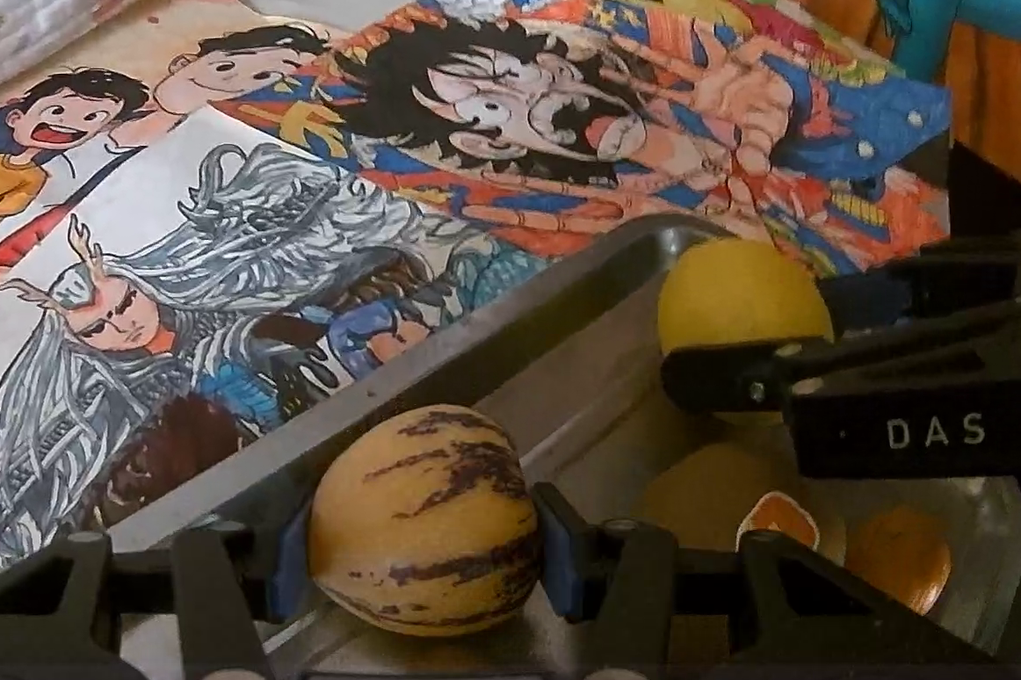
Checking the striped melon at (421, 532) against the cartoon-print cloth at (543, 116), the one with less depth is the striped melon.
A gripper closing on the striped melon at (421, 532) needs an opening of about 48 mm.
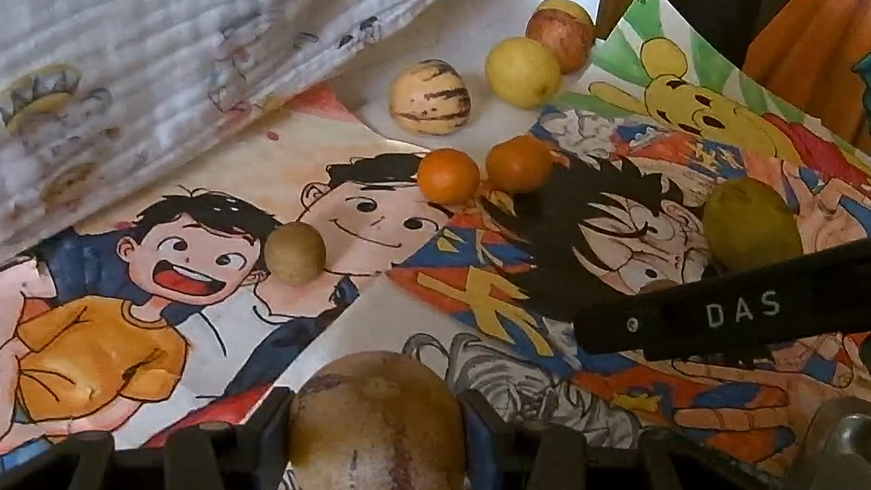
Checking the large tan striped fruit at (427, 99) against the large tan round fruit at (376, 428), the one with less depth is the large tan round fruit.
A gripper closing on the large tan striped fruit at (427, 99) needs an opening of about 51 mm.
